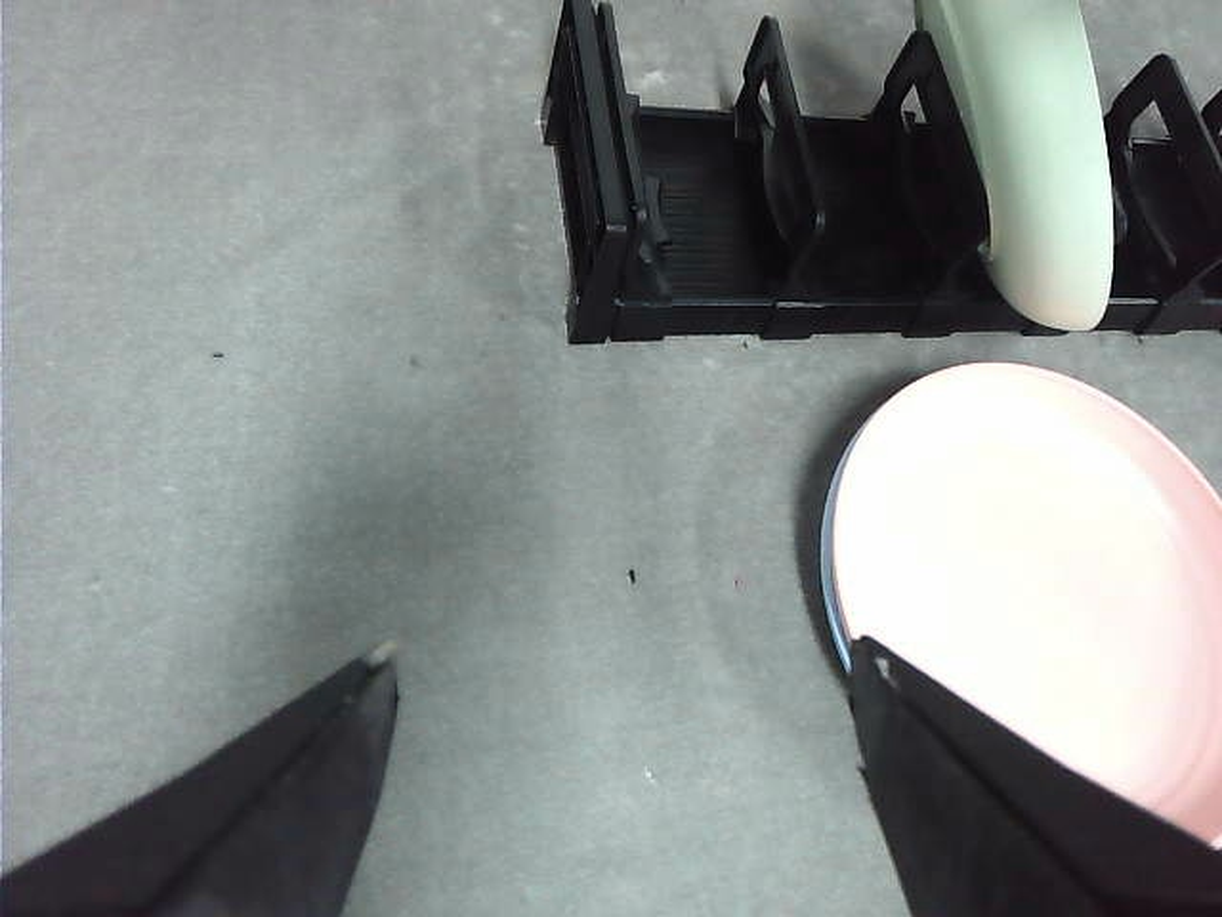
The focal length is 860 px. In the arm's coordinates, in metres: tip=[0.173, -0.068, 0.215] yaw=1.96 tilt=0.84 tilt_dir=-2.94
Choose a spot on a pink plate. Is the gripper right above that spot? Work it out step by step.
Pink plate: at (1051, 554)
Going straight down, the gripper lands at: (509, 802)
Offset right in the picture ≈ 0.226 m
Offset up in the picture ≈ 0.102 m
Picture right, in the arm's axes = (cos(yaw), sin(yaw)) = (cos(1.96), sin(1.96)) = (-0.379, 0.925)
Picture up, in the arm's axes = (-sin(yaw), cos(yaw)) = (-0.925, -0.379)
Move = offset right × picture right + offset up × picture up = 0.226 × (-0.379, 0.925) + 0.102 × (-0.925, -0.379) = (-0.180, 0.170) m
Target = tip + move = (0.173, -0.068) + (-0.180, 0.170) = (-0.007, 0.102) m
Distance to move = √((-0.180)² + 0.170²) = 0.248 m
Lined up (within 0.02 m)? 0.248 ≥ 0.02, so no
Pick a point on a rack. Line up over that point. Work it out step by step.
Rack: at (686, 211)
Going straight down, the gripper lands at: (509, 802)
Offset right in the picture ≈ 0.065 m
Offset up in the picture ≈ 0.256 m
Picture right, in the arm's axes = (cos(yaw), sin(yaw)) = (cos(1.96), sin(1.96)) = (-0.379, 0.925)
Picture up, in the arm's axes = (-sin(yaw), cos(yaw)) = (-0.925, -0.379)
Move = offset right × picture right + offset up × picture up = 0.065 × (-0.379, 0.925) + 0.256 × (-0.925, -0.379) = (-0.261, -0.037) m
Target = tip + move = (0.173, -0.068) + (-0.261, -0.037) = (-0.088, -0.105) m
Distance to move = √((-0.261)² + (-0.037)²) = 0.264 m
Lined up before moving (within 0.02 m)? 0.264 ≥ 0.02, so no
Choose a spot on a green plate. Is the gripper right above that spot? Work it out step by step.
Green plate: at (1039, 174)
Going straight down, the gripper lands at: (509, 802)
Offset right in the picture ≈ 0.147 m
Offset up in the picture ≈ 0.180 m
Picture right, in the arm's axes = (cos(yaw), sin(yaw)) = (cos(1.96), sin(1.96)) = (-0.379, 0.925)
Picture up, in the arm's axes = (-sin(yaw), cos(yaw)) = (-0.925, -0.379)
Move = offset right × picture right + offset up × picture up = 0.147 × (-0.379, 0.925) + 0.180 × (-0.925, -0.379) = (-0.222, 0.068) m
Target = tip + move = (0.173, -0.068) + (-0.222, 0.068) = (-0.049, 0.000) m
Distance to move = √((-0.222)² + 0.068²) = 0.232 m
Lined up (within 0.02 m)? 0.232 ≥ 0.02, so no
